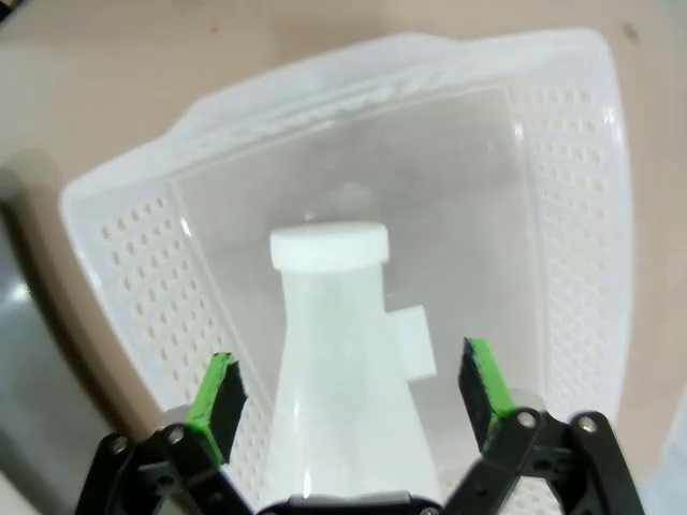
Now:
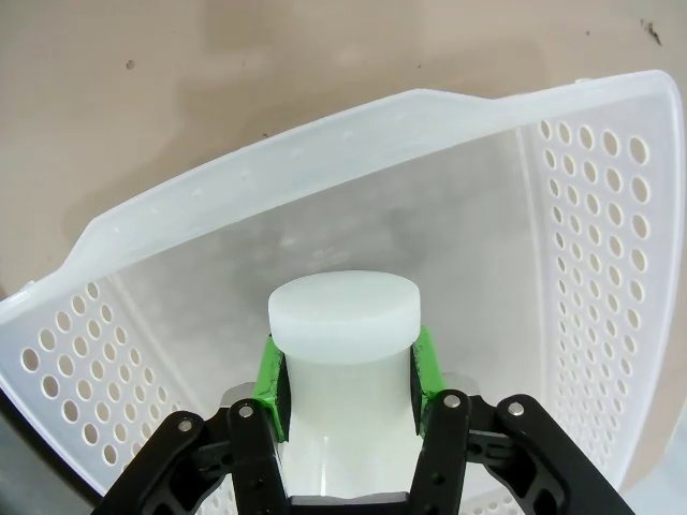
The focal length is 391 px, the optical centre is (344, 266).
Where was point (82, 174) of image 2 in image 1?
[166, 109]
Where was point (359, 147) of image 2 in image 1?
[379, 67]
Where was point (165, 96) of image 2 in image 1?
[242, 55]
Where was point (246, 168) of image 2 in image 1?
[310, 74]
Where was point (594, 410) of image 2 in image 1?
[581, 352]
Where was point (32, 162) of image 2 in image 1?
[123, 97]
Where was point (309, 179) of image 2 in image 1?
[348, 83]
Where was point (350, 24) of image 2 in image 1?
[383, 15]
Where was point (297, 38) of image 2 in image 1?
[344, 22]
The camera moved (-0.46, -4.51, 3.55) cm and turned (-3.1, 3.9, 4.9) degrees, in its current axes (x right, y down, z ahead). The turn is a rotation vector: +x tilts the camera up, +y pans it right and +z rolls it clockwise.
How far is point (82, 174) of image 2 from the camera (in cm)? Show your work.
Same point in image 1: (166, 109)
Lens distortion: too large to triangulate
Estimated depth ~ 13.2 cm
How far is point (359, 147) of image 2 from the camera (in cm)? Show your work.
Same point in image 1: (379, 67)
Lens distortion: too large to triangulate
Estimated depth ~ 7.0 cm
